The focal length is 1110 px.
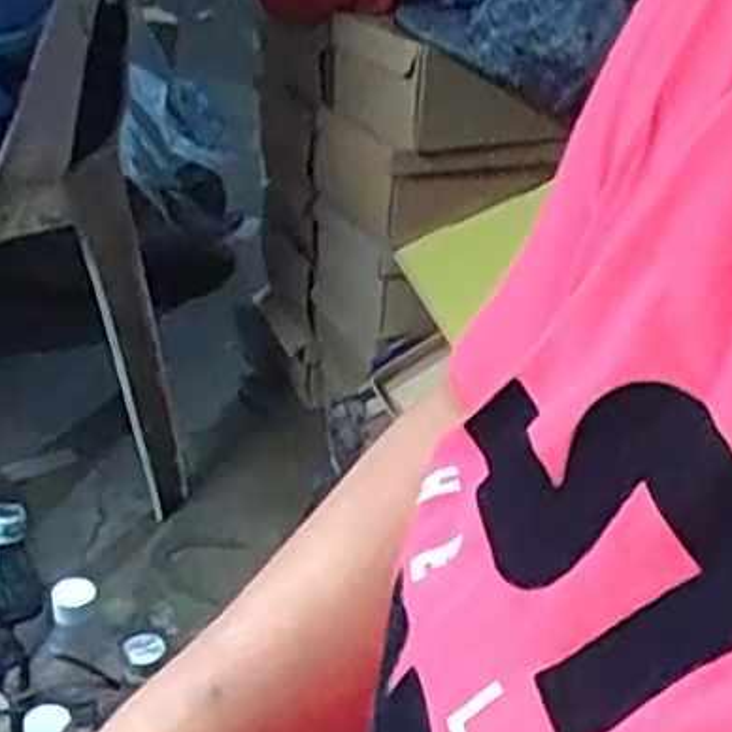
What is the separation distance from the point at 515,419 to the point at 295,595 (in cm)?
14.6

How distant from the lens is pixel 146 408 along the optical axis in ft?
4.00

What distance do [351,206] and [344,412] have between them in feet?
0.85

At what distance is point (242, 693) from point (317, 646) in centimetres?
2.7

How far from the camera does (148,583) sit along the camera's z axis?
1.13 metres

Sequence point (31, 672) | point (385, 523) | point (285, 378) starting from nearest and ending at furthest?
point (385, 523), point (31, 672), point (285, 378)

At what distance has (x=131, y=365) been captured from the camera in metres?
1.20

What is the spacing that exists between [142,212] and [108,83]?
0.51m

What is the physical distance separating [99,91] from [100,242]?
7.12 inches

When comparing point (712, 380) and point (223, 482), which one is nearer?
point (712, 380)

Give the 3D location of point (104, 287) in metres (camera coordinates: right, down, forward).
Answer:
(-0.271, -0.081, 1.179)

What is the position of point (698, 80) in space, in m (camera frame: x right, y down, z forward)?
(0.071, -0.061, 0.233)

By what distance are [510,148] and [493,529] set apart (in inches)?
38.02

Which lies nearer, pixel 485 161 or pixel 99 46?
pixel 99 46

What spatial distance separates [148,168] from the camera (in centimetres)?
175.5

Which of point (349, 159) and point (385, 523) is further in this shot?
point (349, 159)

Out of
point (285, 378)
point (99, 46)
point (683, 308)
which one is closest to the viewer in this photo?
point (683, 308)

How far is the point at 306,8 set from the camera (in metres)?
1.21

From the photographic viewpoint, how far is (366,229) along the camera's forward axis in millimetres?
1314

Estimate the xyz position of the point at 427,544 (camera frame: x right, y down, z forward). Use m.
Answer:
(0.013, 0.039, 0.240)

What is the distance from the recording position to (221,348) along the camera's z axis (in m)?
1.63

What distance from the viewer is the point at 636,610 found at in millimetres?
188

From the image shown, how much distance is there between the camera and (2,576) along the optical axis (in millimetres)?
938
